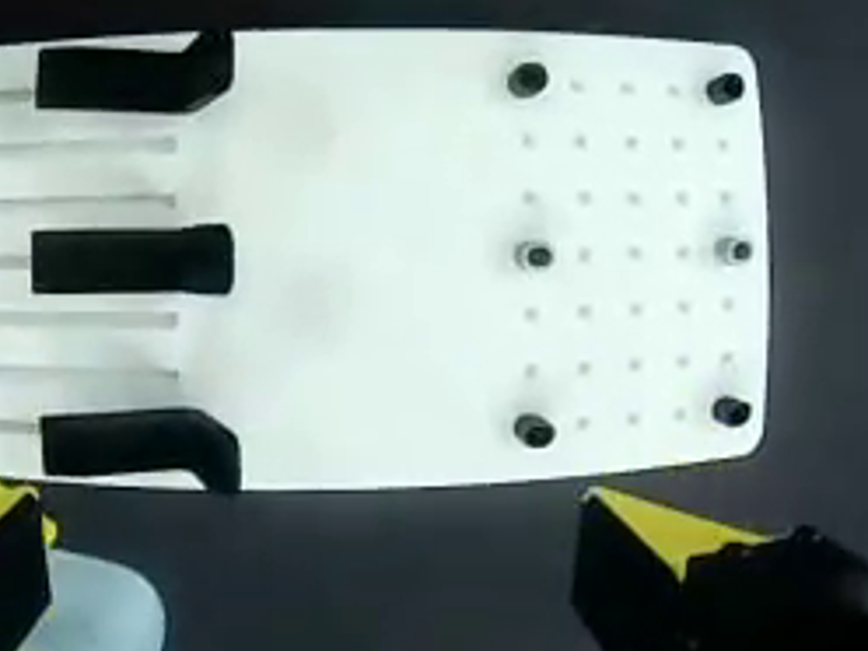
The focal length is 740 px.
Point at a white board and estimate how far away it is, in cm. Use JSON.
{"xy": [383, 348], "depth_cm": 24.7}
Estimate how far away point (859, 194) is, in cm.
25.8
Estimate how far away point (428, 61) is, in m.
0.25
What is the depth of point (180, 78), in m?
0.23
